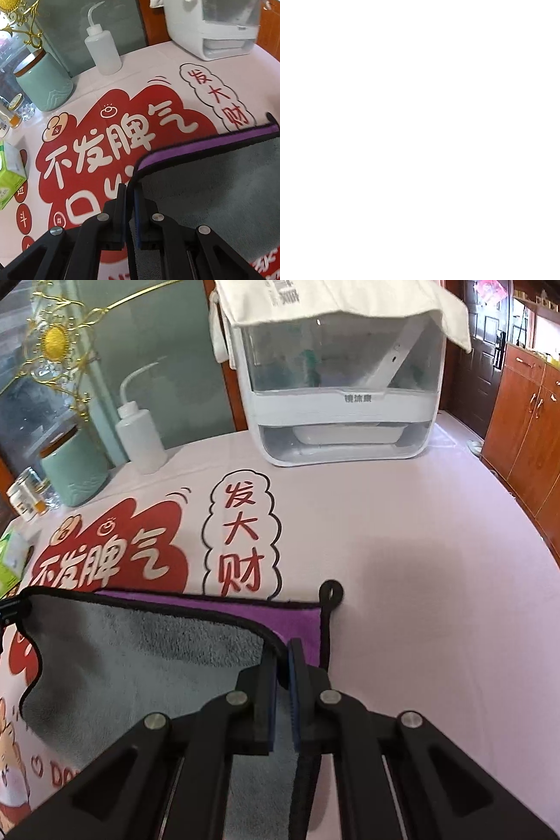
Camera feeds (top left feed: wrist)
Between the green tissue box seen at x=1, y=177 and the squeeze bottle seen at x=103, y=51, the one lying at greater depth is the squeeze bottle.
In camera coordinates, the green jar seen at x=46, y=82 has a depth of 258 millimeters.
Comparing how far the towel seen at x=225, y=187 and point x=17, y=190 are from the camera, the nearer is the towel seen at x=225, y=187.
Point x=177, y=113 has a depth from the camera of 251 millimeters.
In the depth comparison of point x=78, y=31 and point x=91, y=129, the closer one is point x=91, y=129.
The camera is separated from point x=25, y=238 by 175 millimeters.
